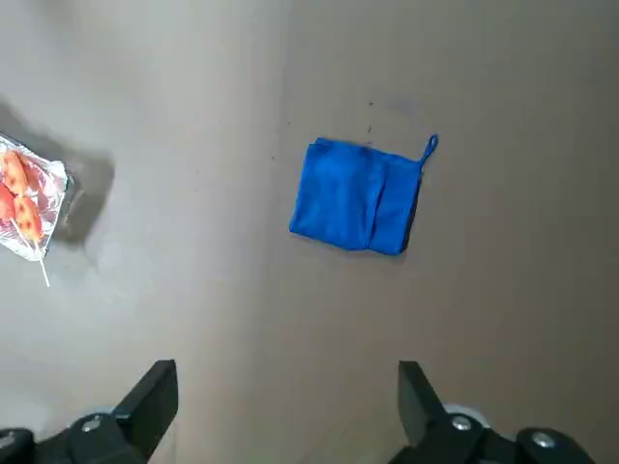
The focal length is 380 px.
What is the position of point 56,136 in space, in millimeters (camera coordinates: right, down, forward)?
(-388, -148, 566)

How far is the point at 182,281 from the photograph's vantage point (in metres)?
0.586

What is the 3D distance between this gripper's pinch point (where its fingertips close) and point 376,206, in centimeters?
41.6

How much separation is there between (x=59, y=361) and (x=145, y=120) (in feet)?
1.373

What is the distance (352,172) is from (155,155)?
0.976ft

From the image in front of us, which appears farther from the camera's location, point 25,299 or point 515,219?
point 25,299

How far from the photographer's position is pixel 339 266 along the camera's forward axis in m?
0.572

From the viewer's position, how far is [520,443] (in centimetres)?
9.3

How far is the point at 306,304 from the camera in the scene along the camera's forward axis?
0.581 m

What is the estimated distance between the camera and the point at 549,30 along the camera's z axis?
51.6 centimetres

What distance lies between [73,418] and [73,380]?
6.7 cm

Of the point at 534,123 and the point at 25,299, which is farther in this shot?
the point at 25,299

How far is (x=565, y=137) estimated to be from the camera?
533mm

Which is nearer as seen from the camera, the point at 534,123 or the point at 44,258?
the point at 534,123

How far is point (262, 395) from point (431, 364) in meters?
0.274

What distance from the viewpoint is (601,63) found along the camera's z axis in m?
0.519

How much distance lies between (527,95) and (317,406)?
0.566 metres

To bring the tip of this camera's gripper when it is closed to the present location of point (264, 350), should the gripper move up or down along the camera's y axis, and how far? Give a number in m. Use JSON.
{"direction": "down", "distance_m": 0.131}

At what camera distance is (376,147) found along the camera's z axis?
0.547 metres

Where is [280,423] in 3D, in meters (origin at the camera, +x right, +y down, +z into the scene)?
(-0.049, 0.311, 0.608)

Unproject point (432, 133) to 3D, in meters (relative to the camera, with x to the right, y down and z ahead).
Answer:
(0.177, -0.145, 0.541)

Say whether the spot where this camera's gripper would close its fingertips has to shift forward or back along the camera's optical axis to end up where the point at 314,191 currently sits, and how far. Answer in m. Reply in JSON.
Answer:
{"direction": "forward", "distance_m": 0.394}

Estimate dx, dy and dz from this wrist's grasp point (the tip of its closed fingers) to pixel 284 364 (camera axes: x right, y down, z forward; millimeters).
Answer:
(-33, 154, 439)

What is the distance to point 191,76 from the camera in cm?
54.6

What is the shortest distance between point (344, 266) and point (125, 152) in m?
0.376
